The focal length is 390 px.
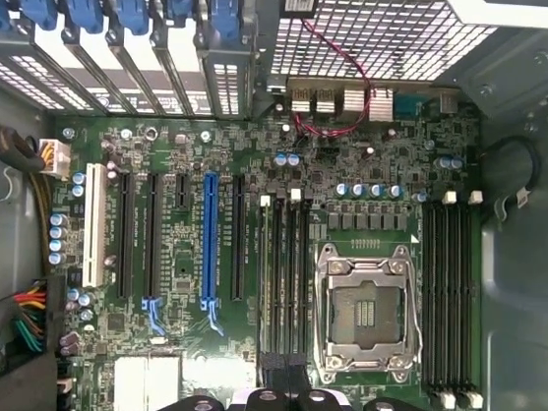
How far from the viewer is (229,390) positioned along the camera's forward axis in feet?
0.908

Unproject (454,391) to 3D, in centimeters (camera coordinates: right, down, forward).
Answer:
(13.3, 13.7, 28.0)

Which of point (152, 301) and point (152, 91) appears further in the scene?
point (152, 301)

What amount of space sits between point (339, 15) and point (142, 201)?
0.182 m

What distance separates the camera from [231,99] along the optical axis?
0.251m

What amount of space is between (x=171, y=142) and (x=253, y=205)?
77mm

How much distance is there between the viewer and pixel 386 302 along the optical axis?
28.9 centimetres

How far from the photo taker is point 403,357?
286 mm

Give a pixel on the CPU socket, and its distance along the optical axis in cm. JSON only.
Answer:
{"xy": [364, 316], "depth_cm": 28.7}

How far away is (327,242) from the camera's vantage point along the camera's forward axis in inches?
11.48

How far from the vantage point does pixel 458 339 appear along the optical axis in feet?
0.961

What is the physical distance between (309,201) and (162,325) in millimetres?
140

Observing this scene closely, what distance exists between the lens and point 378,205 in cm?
29.7

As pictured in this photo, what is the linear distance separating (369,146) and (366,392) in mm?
183

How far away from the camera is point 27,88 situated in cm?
23.3

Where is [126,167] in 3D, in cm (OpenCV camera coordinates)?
(-10.9, -2.8, 28.5)

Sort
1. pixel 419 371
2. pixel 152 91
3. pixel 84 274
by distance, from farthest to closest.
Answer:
pixel 419 371
pixel 84 274
pixel 152 91

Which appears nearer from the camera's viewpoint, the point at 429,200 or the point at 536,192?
the point at 536,192
